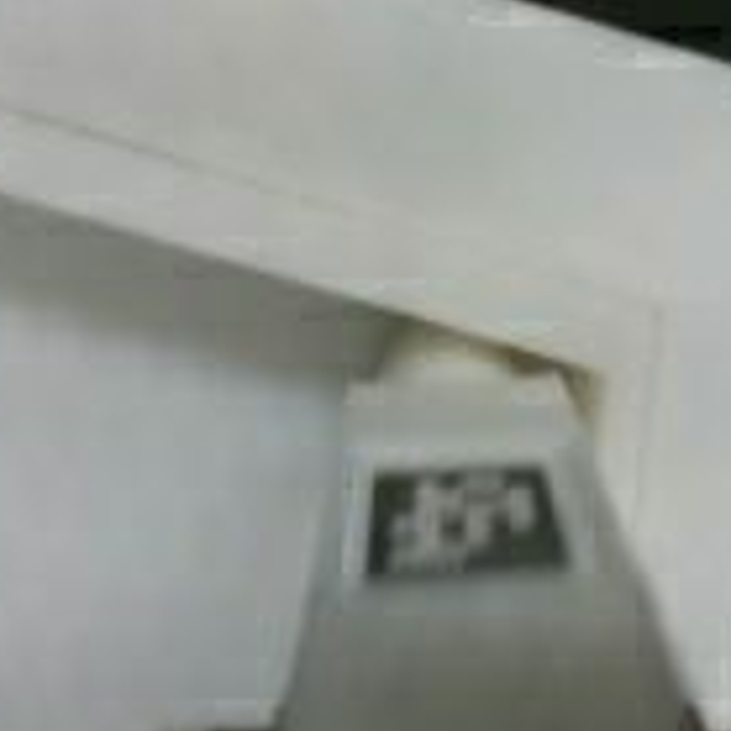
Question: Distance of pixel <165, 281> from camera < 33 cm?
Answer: yes

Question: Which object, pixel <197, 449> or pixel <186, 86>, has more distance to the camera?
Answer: pixel <197, 449>

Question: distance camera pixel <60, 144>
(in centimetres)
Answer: 11.8 cm

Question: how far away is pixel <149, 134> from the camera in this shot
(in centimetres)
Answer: 11.7 cm

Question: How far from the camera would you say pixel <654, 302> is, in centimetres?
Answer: 11.5 cm

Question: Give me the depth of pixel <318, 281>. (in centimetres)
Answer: 11.8 cm

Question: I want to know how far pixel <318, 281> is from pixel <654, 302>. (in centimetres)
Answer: 4.8 cm

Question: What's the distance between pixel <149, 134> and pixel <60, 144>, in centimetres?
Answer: 1.2 cm

